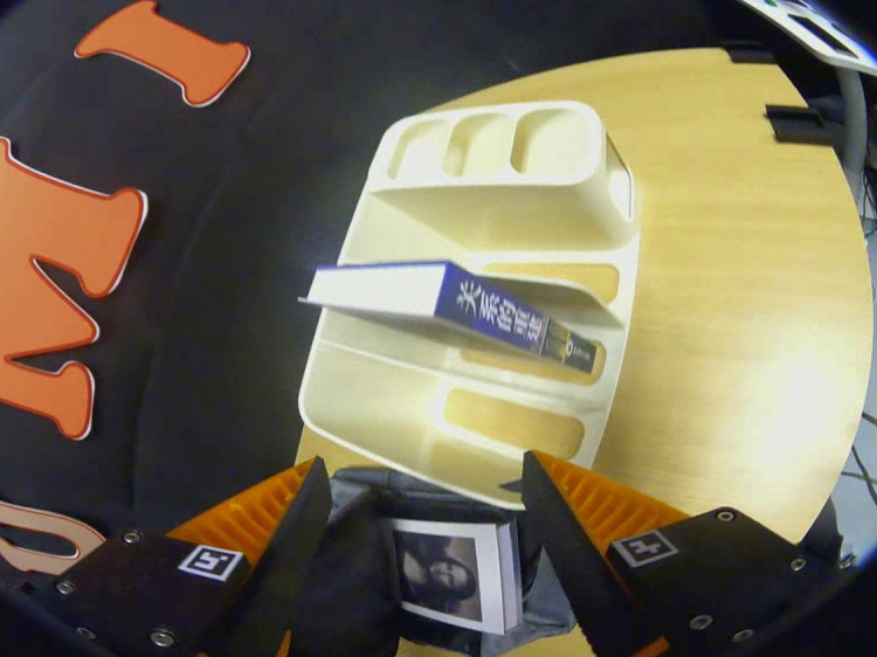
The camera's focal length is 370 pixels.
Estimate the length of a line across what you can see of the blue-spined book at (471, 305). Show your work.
Actual size ≈ 20.2 cm
Edge pixels: (316, 267), (570, 330)
Size in the image = √((570 - 316)² + (330 - 267)²) = 262 px
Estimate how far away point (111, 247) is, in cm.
36.6
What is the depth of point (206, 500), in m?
0.50
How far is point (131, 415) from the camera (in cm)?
41.8
